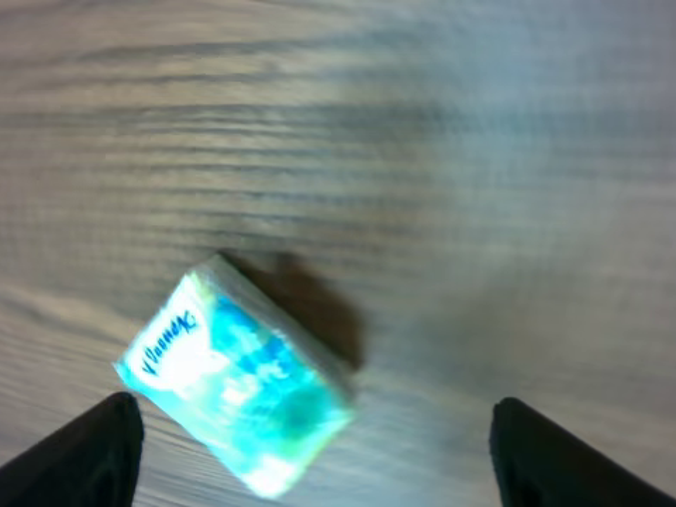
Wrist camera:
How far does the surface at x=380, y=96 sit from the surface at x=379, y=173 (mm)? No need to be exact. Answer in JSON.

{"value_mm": 26}

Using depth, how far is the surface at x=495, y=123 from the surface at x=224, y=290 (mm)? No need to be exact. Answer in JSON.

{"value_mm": 105}

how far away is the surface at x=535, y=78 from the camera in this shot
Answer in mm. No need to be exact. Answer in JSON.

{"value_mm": 147}

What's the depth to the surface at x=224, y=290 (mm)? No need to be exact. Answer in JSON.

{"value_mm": 152}

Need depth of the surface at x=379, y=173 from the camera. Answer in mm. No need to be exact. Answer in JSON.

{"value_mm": 160}

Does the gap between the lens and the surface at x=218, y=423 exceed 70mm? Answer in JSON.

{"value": true}

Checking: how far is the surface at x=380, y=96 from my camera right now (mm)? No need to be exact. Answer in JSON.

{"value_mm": 154}

